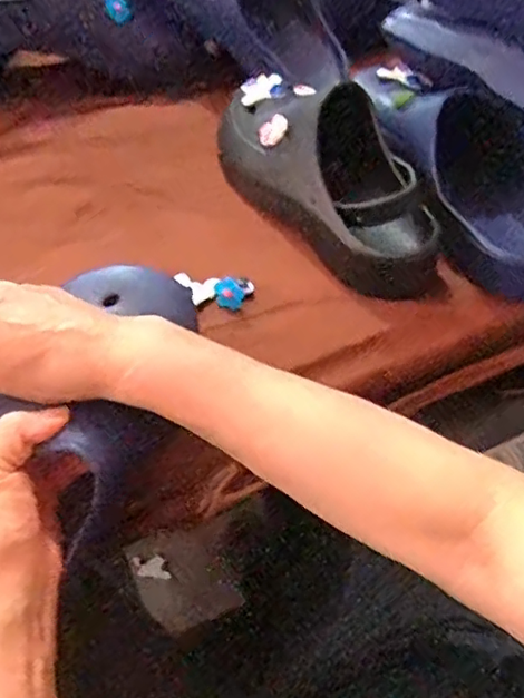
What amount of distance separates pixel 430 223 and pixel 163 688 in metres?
0.39

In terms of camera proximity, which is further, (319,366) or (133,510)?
(319,366)

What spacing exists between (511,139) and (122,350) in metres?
0.40

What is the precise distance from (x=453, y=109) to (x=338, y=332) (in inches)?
8.73

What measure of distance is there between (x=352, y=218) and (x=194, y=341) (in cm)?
22.6

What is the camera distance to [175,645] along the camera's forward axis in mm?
375

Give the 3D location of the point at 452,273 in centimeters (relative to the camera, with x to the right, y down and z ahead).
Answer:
(16.1, -6.4, 54.7)

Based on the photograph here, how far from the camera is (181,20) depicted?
0.69 meters

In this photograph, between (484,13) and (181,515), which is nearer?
(181,515)

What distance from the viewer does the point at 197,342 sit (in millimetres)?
358

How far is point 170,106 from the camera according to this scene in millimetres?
696

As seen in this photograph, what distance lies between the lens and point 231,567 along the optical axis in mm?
409

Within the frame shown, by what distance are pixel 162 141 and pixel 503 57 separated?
1.053ft

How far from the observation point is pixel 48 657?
0.32 metres

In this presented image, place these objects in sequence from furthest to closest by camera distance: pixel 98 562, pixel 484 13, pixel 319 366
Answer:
1. pixel 484 13
2. pixel 319 366
3. pixel 98 562

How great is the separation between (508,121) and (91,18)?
427 millimetres

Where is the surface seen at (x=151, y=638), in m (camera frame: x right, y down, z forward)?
(-0.063, 0.167, 0.372)

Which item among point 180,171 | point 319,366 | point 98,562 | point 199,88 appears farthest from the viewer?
point 199,88

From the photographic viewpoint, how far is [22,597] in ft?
1.05

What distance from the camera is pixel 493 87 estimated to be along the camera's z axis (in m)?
0.56

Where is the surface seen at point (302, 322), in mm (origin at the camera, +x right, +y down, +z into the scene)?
(32, -20, 500)

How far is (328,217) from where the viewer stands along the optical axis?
20.77 inches

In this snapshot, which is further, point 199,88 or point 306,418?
point 199,88
